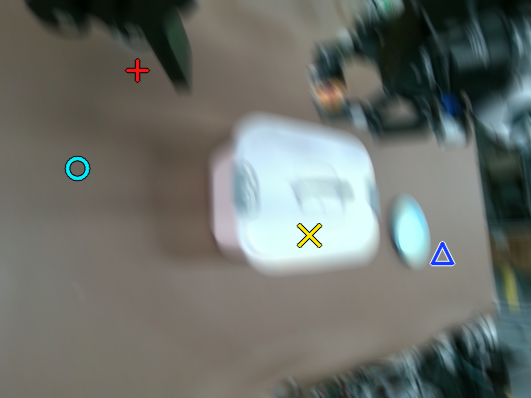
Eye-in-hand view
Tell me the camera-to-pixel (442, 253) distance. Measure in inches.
approximately 44.2 inches
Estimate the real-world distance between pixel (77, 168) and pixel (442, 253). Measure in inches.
approximately 44.8 inches
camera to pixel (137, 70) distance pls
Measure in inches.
approximately 22.0 inches
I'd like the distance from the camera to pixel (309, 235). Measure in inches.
approximately 21.3 inches
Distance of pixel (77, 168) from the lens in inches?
approximately 19.0 inches
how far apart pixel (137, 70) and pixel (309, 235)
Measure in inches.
approximately 16.3 inches
